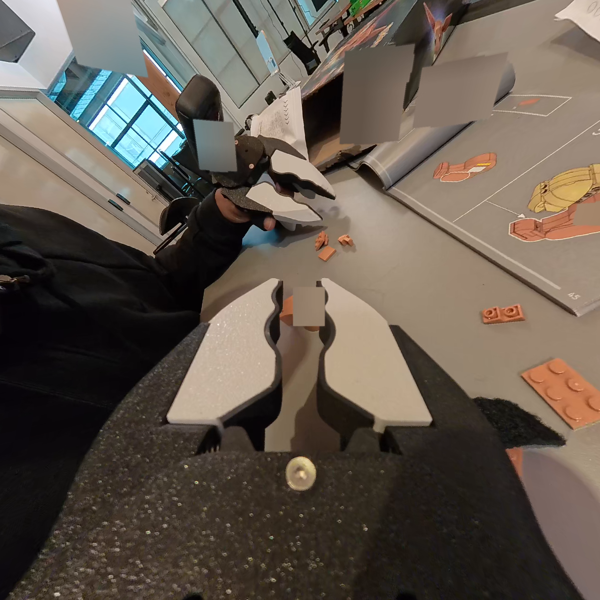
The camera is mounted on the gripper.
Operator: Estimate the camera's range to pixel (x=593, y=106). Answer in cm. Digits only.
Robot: 16.6
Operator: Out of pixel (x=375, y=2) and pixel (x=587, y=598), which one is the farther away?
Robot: pixel (x=375, y=2)
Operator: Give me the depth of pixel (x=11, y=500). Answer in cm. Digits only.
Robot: 15.2
